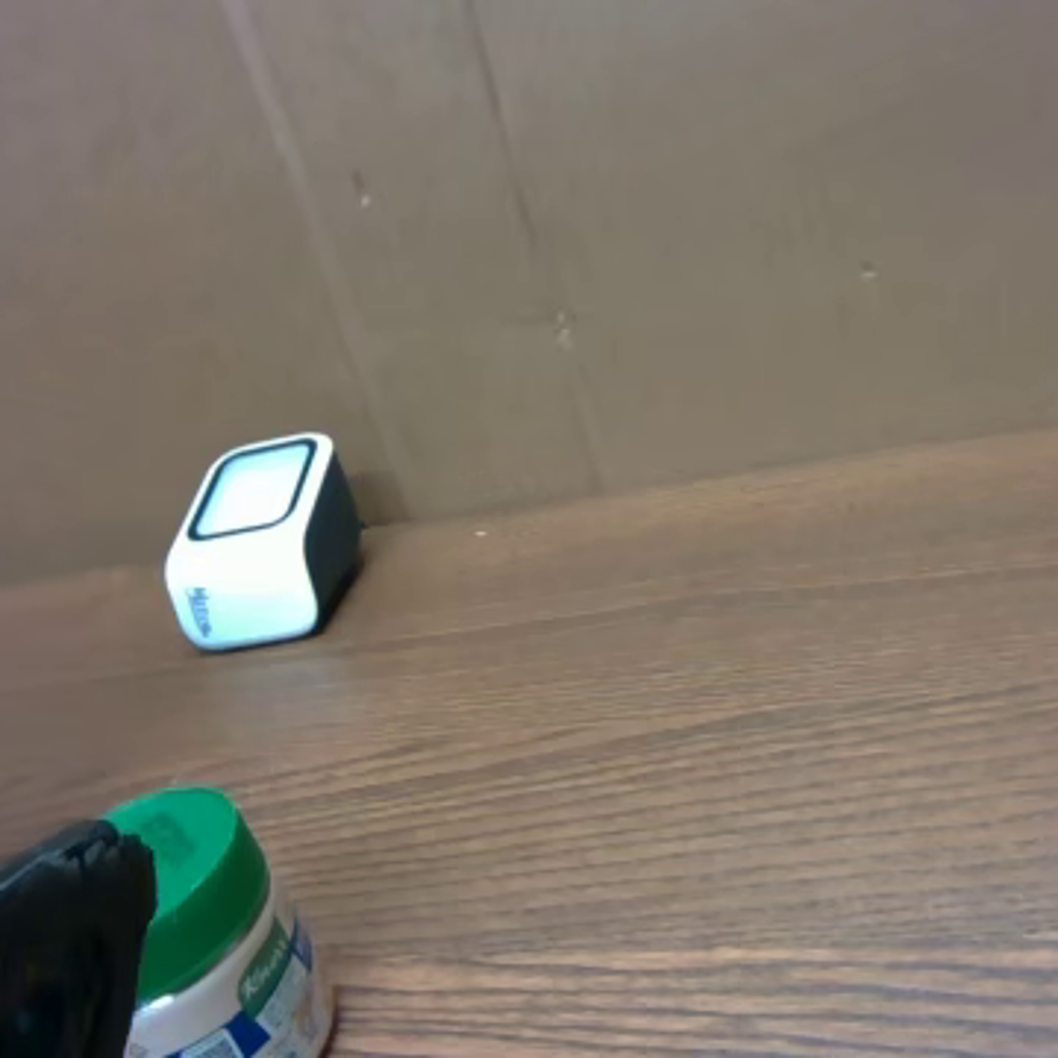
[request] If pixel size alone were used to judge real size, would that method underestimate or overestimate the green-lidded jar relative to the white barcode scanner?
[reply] Overestimate
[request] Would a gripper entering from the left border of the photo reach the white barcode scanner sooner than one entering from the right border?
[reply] Yes
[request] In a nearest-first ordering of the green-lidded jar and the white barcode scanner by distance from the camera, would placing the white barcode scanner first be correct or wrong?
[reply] Wrong
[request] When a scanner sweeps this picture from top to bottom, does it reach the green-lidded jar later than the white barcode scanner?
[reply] Yes
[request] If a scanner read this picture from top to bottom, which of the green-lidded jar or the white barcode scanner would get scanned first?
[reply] The white barcode scanner
